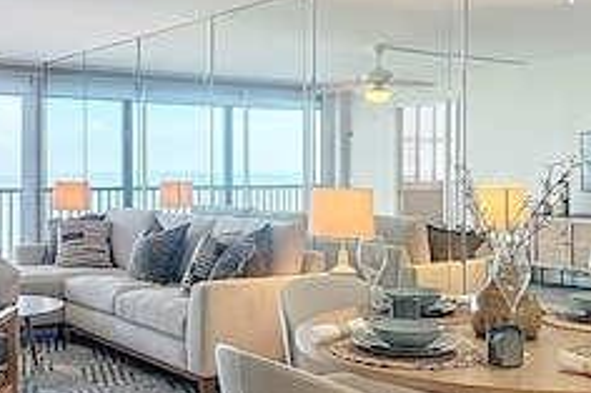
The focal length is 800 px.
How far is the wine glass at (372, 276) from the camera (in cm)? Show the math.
Opposite edges: (369, 238), (379, 310)
Actual span ≈ 24.4 cm
Span in pixels = √((379 − 369)² + (310 − 238)²) = 73 px
Distance = focal length × actual span ÷ span in pixels = 800 × 24.4 ÷ 73 = 267.4 cm
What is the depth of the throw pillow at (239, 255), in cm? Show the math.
Opposite edges: (262, 224), (222, 280)
Actual span ≈ 39.5 cm
Span in pixels = √((262 − 222)² + (280 − 224)²) = 69 px
Distance = focal length × actual span ÷ span in pixels = 800 × 39.5 ÷ 69 = 458.0 cm
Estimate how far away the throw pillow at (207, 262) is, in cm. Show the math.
Opposite edges: (216, 235), (186, 292)
Actual span ≈ 39.6 cm
Span in pixels = √((216 − 186)² + (292 − 235)²) = 64 px
Distance = focal length × actual span ÷ span in pixels = 800 × 39.6 ÷ 64 = 495.0 cm
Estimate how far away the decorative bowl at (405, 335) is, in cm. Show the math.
Opposite edges: (369, 327), (442, 330)
Actual span ≈ 18.7 cm
Span in pixels = √((442 − 369)² + (330 − 327)²) = 73 px
Distance = focal length × actual span ÷ span in pixels = 800 × 18.7 ÷ 73 = 204.9 cm
